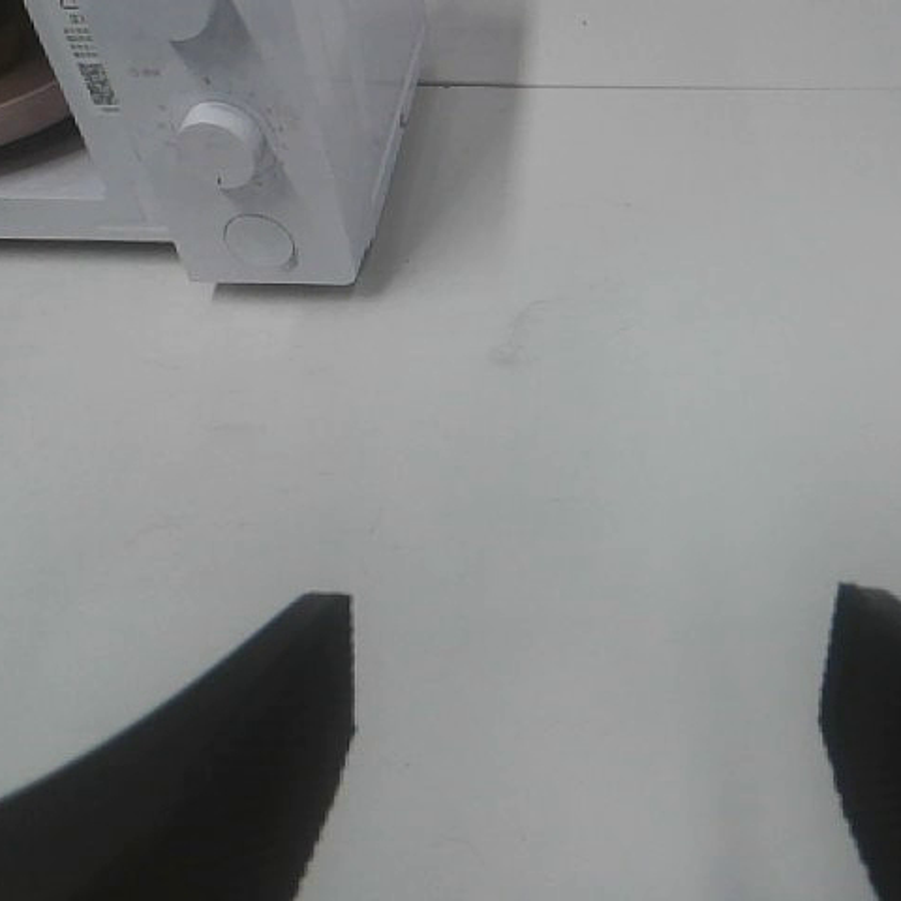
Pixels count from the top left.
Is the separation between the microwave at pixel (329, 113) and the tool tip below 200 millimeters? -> No.
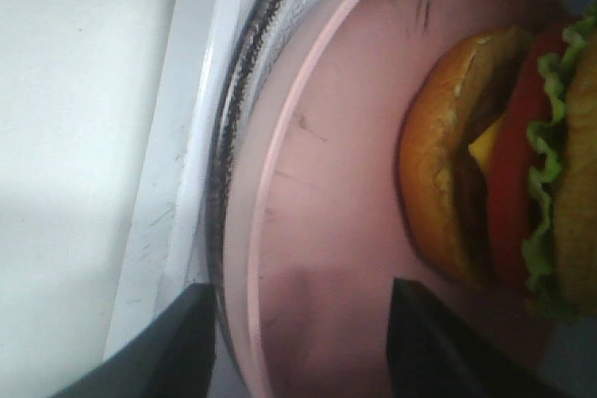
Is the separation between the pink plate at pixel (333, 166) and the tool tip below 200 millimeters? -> Yes.
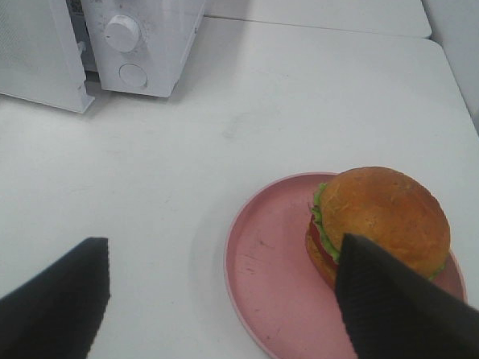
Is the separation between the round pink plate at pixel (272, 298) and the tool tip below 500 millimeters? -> Yes.
